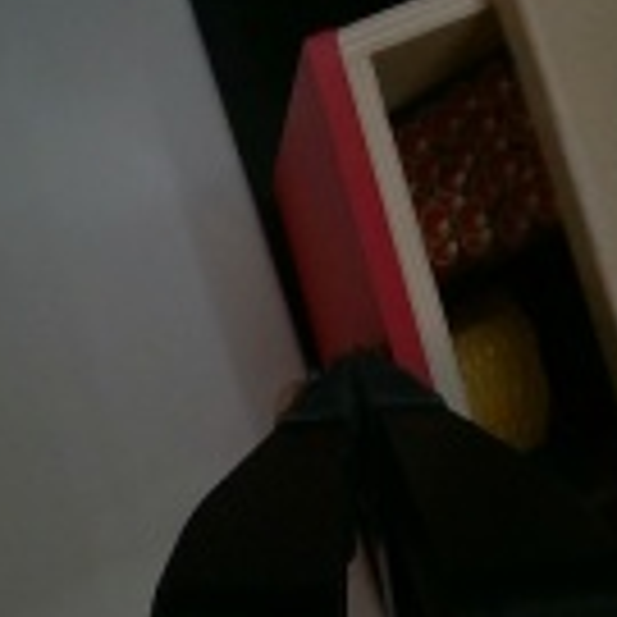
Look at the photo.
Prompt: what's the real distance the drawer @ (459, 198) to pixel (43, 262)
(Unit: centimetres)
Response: 12.9

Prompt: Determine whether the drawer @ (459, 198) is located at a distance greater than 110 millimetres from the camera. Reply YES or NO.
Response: YES

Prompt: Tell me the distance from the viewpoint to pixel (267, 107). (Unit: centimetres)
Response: 23.5

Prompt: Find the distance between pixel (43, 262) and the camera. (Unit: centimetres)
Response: 22.2

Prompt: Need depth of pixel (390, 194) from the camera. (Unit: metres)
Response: 0.139

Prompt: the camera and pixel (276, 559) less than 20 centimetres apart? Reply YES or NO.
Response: YES

